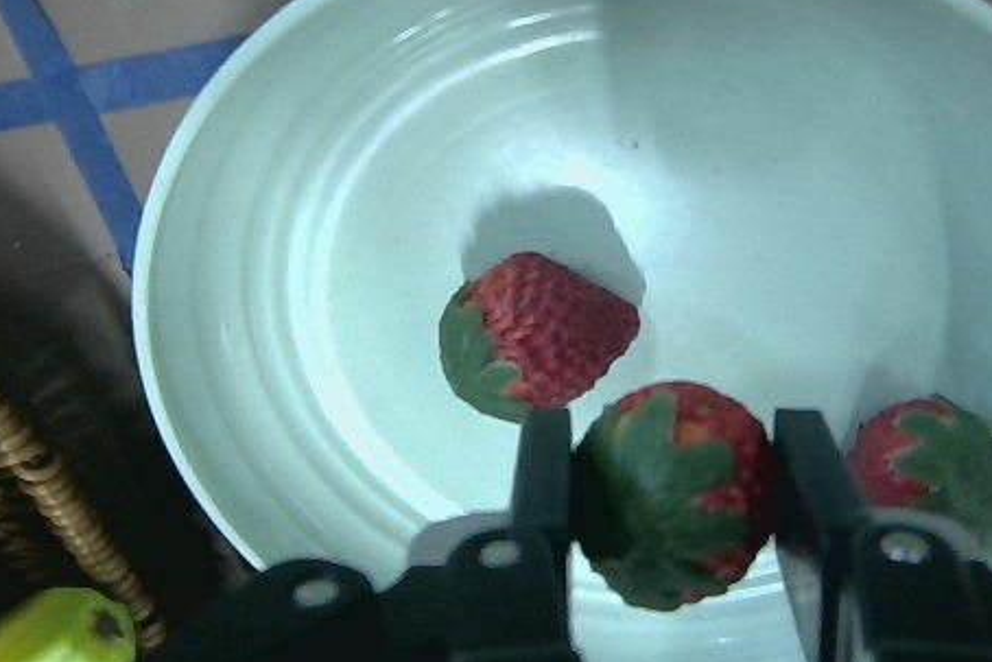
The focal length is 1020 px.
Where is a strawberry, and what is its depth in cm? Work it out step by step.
Position in the image: (671, 488)
Edge pixels: (672, 383), (672, 610)
Size in pixels = 610 - 383 = 227 px
True size ≈ 3.2 cm
Distance = focal length · true size / size in pixels = 1020 · 3.2 / 227 = 14.4 cm
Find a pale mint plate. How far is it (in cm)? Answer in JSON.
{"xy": [761, 132], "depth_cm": 18.7}
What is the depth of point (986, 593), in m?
0.112
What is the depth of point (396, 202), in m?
0.200
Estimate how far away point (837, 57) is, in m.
0.174
